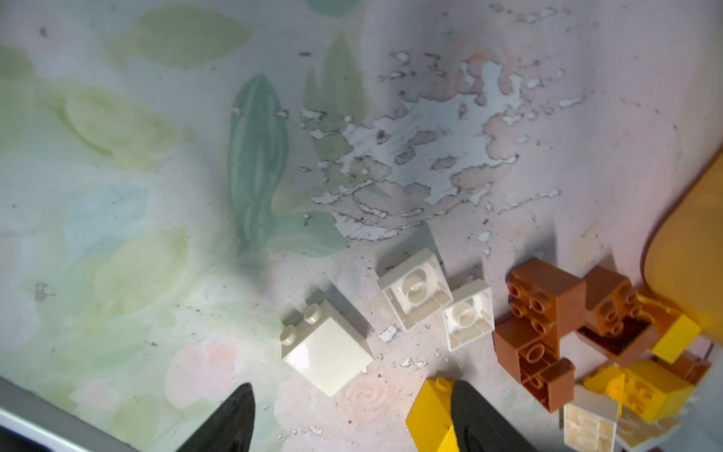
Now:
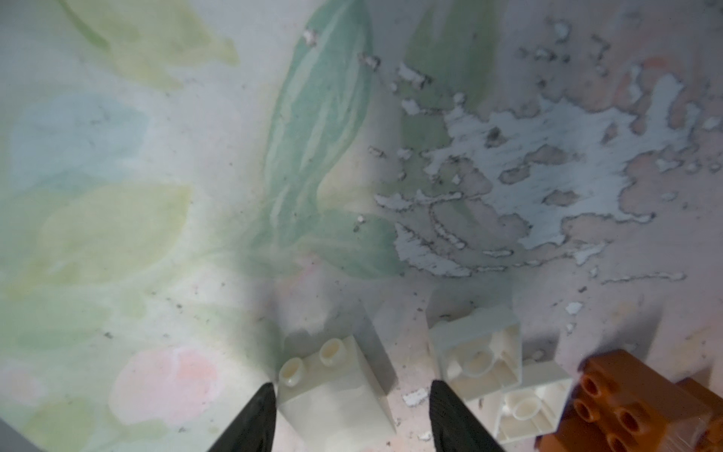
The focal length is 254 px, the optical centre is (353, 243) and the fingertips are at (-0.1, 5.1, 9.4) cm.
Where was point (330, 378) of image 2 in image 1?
[314, 330]
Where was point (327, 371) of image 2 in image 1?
[311, 328]
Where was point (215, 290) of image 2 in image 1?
[220, 292]
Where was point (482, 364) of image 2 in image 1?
[422, 295]
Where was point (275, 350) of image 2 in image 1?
[274, 325]
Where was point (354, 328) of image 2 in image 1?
[325, 293]
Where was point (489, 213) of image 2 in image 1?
[396, 187]
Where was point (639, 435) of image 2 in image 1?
[544, 312]
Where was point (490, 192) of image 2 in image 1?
[391, 173]
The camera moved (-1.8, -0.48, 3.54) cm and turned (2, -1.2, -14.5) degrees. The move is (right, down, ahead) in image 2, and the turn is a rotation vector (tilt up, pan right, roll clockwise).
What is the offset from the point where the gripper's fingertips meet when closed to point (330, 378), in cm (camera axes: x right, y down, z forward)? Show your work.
Same point in image 1: (314, 330)
Lens distortion: small
With the camera's turn undone = (314, 330) rotated by (-2, 1.2, 14.5) degrees = (297, 328)
Shift in y = 328 - 378 = -50 px
Pixels from centre = 328 - 243 = 85 px
Depth = (focal length * move down - pixels from centre * move ahead) / shift = (254 * (-0.48) - 85 * 3.54) / (-50) = (-121.92 - 300.9) / (-50) = -422.82 / (-50) = 8.5 cm
Right of the camera ~ -0.8 cm
Down from the camera ~ 4.2 cm
Offset = (right, down, depth) - fingertips = (-0.8, 4.2, 8.5) - (-0.1, 5.1, 9.4) = (-0.7, -0.9, -0.9) cm
Would closing now pinch that exact spot? maybe
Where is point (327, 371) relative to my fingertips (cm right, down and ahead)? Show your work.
Same point in image 1: (311, 328)
Lens distortion: small
With the camera's turn undone = (311, 328) rotated by (-2, 1.2, 14.5) degrees = (295, 325)
Shift in y = 325 - 371 = -46 px
Pixels from centre = 325 - 243 = 82 px
Depth = (focal length * move down - pixels from centre * move ahead) / shift = (254 * (-0.48) - 82 * 3.54) / (-46) = (-121.92 - 290.28) / (-46) = -412.2 / (-46) = 9.0 cm
Right of the camera ~ -0.9 cm
Down from the camera ~ 4.2 cm
Offset = (right, down, depth) - fingertips = (-0.9, 4.2, 9.0) - (-0.1, 5.1, 9.4) = (-0.8, -0.9, -0.4) cm
Would closing now pinch that exact spot? maybe
